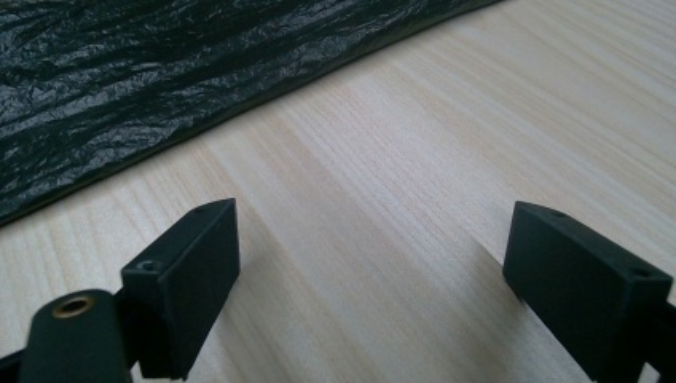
the trash bag near (174, 72) ↔ pixel (660, 246) distance (cm): 18.9
pixel (660, 246) depth value (cm): 11.3
estimated depth of pixel (263, 126) (cm): 13.9
pixel (319, 361) depth from viewpoint (cm): 10.1
distance camera to the trash bag near (174, 72) (cm): 14.3
less depth (pixel (533, 351) vs pixel (440, 206)): pixel (533, 351)
range to pixel (279, 248) (cm): 11.7
depth at pixel (668, 236) (cm): 11.5
